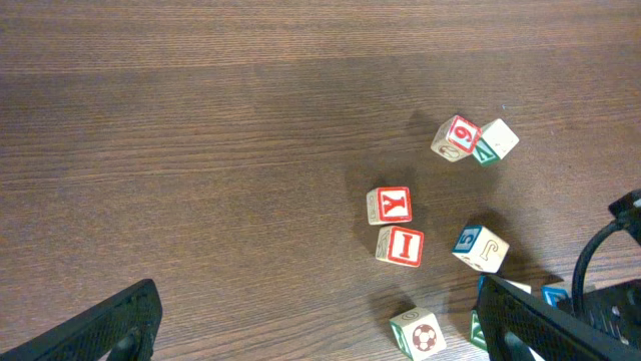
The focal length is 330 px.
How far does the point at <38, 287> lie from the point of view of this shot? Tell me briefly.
Along the camera's viewing axis, the point at <38, 287> is 253 millimeters out.
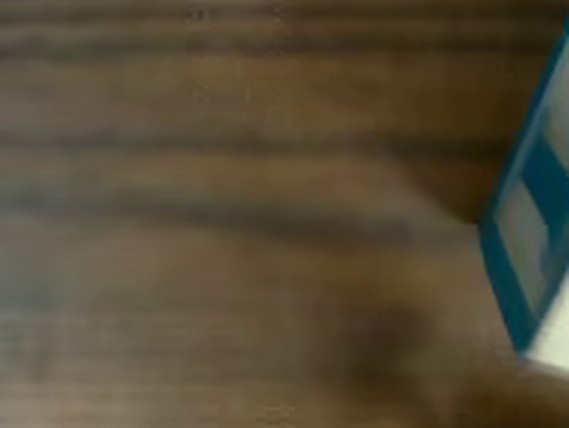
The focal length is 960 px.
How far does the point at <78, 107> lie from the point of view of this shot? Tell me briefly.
Along the camera's viewing axis, the point at <78, 107> is 102 millimeters out.
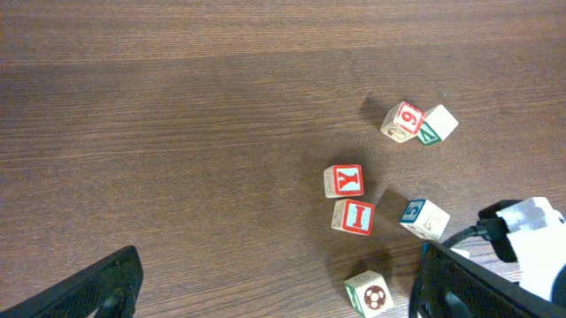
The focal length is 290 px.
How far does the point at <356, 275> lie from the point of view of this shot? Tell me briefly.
Along the camera's viewing axis, the point at <356, 275> is 294 millimeters out.
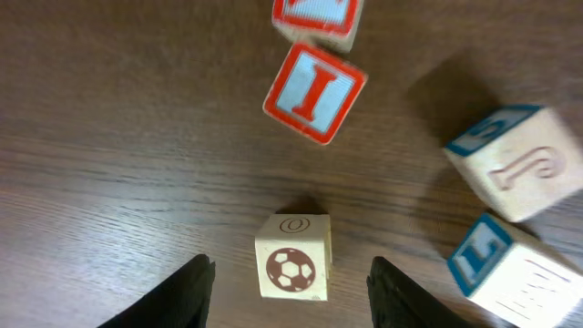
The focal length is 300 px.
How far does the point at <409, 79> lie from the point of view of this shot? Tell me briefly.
Along the camera's viewing axis, the point at <409, 79> is 131 millimeters out.
